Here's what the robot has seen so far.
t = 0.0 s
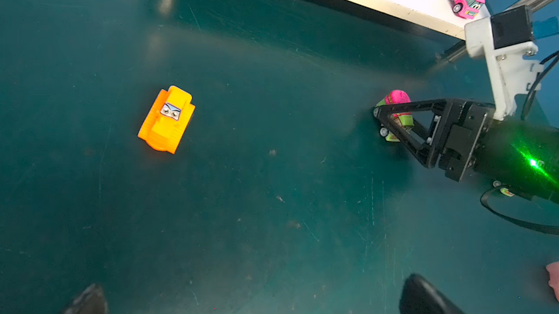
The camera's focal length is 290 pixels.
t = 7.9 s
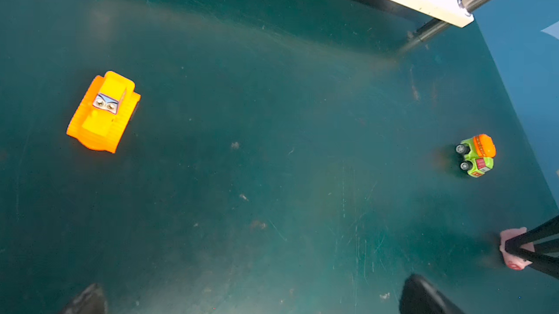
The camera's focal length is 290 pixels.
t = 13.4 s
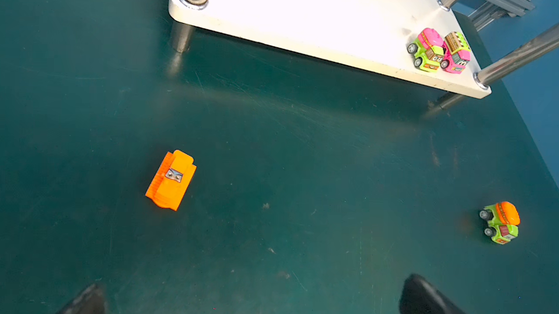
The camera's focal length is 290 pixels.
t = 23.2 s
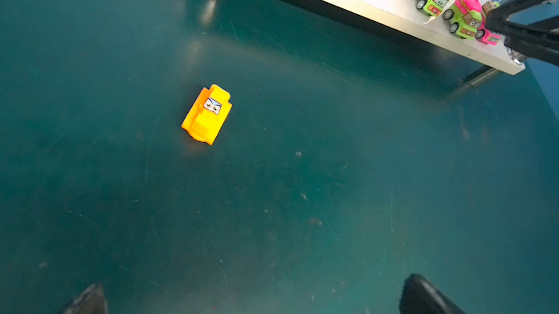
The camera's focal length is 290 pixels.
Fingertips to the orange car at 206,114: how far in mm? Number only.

153

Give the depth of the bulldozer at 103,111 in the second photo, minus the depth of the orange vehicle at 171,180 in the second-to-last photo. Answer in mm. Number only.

-68

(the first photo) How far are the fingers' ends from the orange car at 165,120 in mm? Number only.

139

